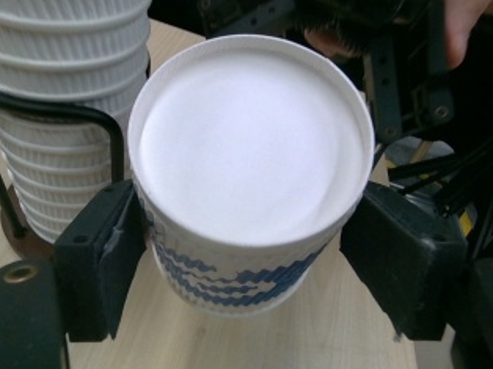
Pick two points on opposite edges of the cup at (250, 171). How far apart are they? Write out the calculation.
Real size: about 5.3 cm
Edge pixels: (141, 201), (373, 138)
Size in the image = sqrt((373 - 141)^2 + (201 - 138)^2) = 240 px
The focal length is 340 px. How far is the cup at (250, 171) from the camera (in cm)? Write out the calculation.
Depth = focal length * real size / size in the image = 340 * 5.3 / 240 = 7.5 cm
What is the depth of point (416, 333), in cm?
7.3
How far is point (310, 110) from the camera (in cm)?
8.1
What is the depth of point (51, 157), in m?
0.160
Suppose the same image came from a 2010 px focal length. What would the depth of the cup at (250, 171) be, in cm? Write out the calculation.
Depth = focal length * real size / size in the image = 2010 * 5.3 / 240 = 44.4 cm
